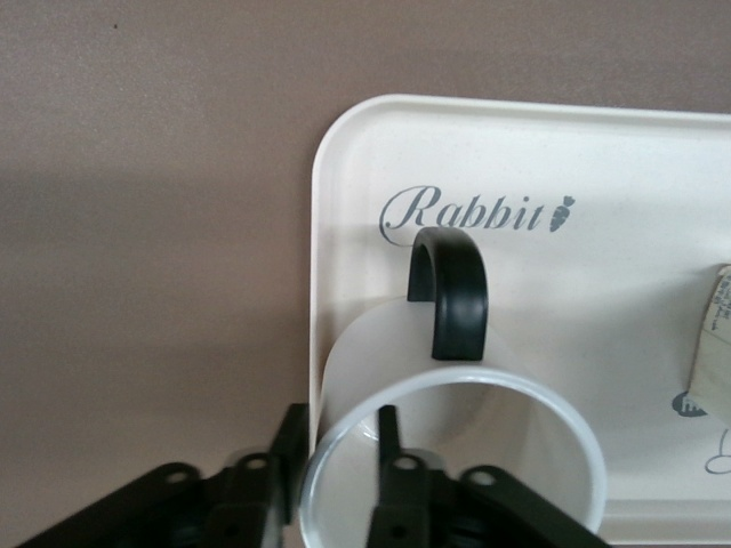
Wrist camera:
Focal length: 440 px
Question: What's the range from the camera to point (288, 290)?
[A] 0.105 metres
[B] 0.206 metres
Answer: [B] 0.206 metres

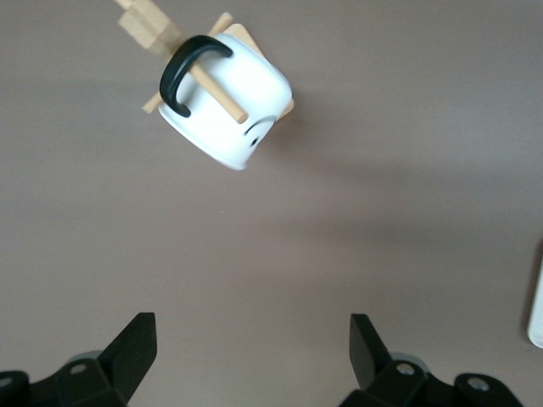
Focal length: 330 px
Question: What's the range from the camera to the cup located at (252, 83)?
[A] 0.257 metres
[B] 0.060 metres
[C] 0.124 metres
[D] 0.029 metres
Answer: [A] 0.257 metres

